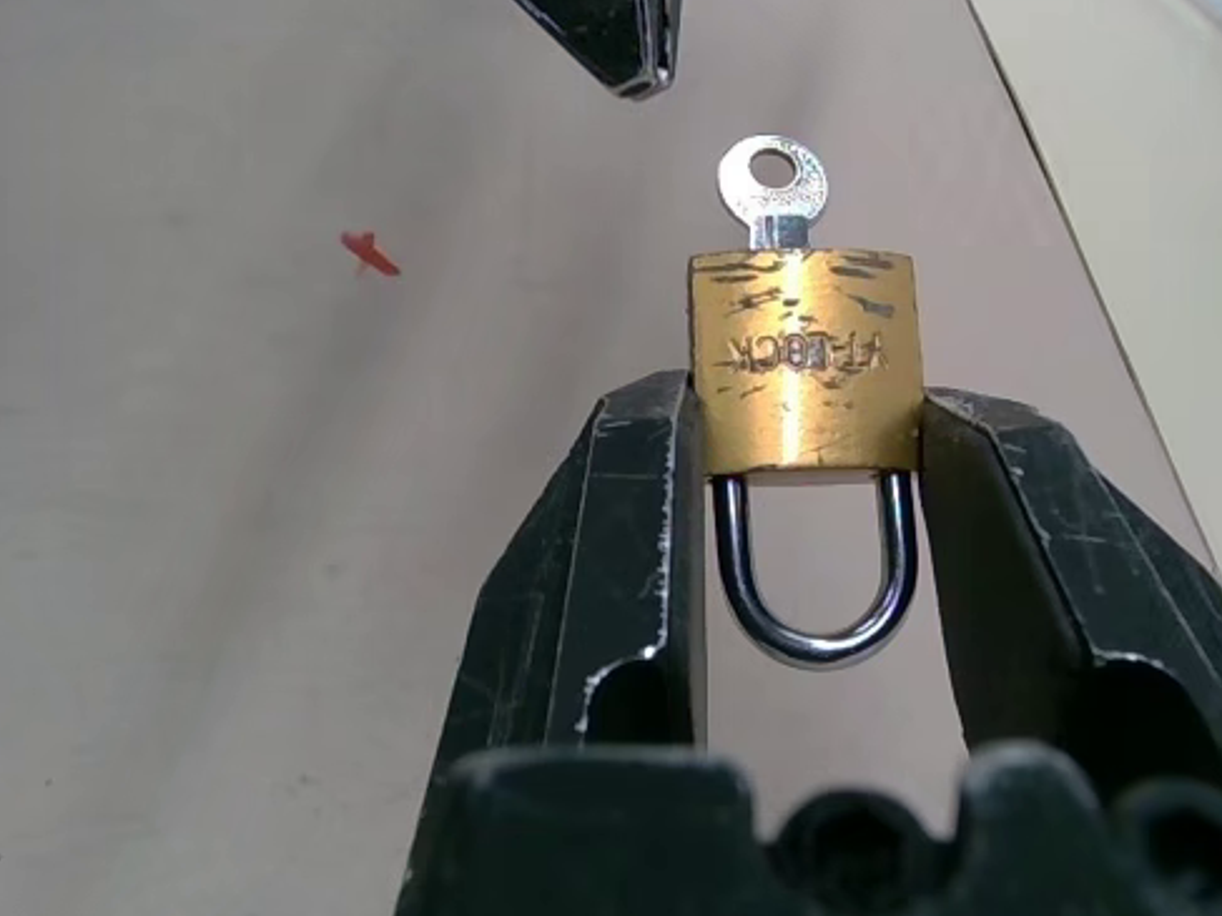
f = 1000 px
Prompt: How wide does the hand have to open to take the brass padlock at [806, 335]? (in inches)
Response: 0.9

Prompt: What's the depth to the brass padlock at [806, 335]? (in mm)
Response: 104

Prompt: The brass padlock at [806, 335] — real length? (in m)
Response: 0.065

